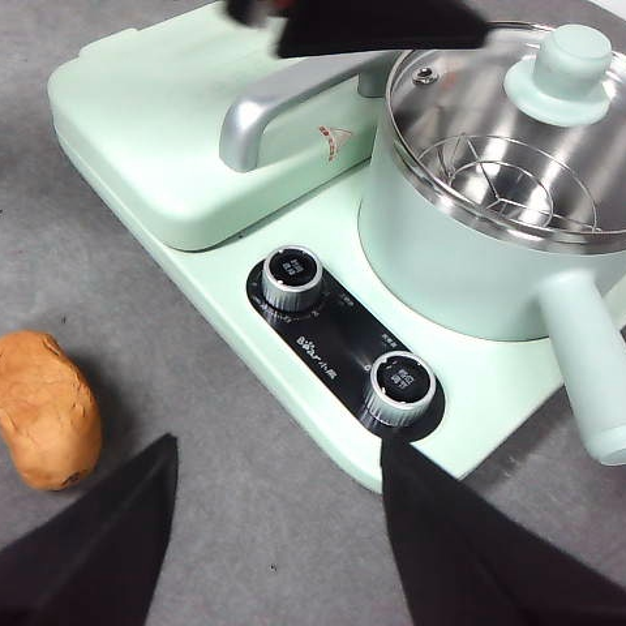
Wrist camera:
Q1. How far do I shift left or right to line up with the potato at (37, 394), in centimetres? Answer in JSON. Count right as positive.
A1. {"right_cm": -12.6}

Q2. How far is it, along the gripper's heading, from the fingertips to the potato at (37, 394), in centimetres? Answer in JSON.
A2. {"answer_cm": 16.7}

